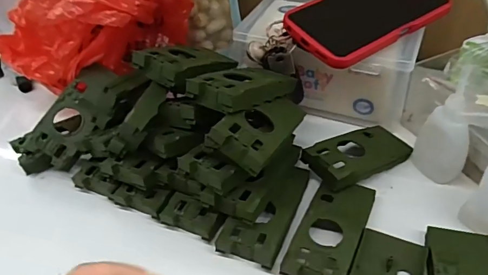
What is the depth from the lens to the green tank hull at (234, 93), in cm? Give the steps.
Edges: (192, 98), (296, 79)
Physical size parallel to the image plane ~ 8.9 cm
Apparent size = sqrt((296 - 192)**2 + (98 - 79)**2) = 106 px
Focal length ~ 410 px
Distance from the camera = focal length * physical size / apparent size = 410 * 8.9 / 106 = 34.4 cm
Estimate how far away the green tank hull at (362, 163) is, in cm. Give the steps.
Edges: (301, 160), (412, 149)
Physical size parallel to the image plane ~ 10.3 cm
Apparent size = sqrt((412 - 301)**2 + (160 - 149)**2) = 112 px
Distance from the camera = focal length * physical size / apparent size = 410 * 10.3 / 112 = 37.7 cm
